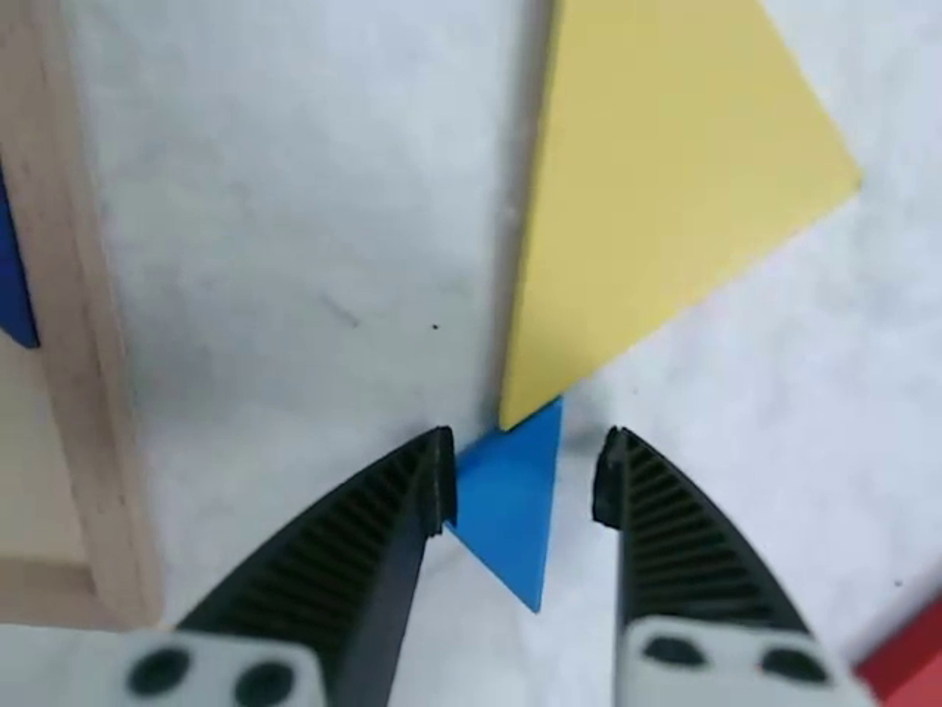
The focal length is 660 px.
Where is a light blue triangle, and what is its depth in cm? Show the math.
Location: (510, 501)
Edges: (457, 495), (552, 505)
Apparent size = √((552 - 457)² + (505 - 495)²) = 96 px
Actual size ≈ 1.7 cm
Distance = focal length × actual size / apparent size = 660 × 1.7 / 96 = 11.7 cm
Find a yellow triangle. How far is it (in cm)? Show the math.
Location: (664, 193)
Edges: (544, 86), (690, 303)
Apparent size = √((690 - 544)² + (303 - 86)²) = 262 px
Actual size ≈ 3.9 cm
Distance = focal length × actual size / apparent size = 660 × 3.9 / 262 = 9.8 cm
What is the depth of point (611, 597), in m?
0.134
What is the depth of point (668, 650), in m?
0.073
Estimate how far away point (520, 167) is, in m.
0.102
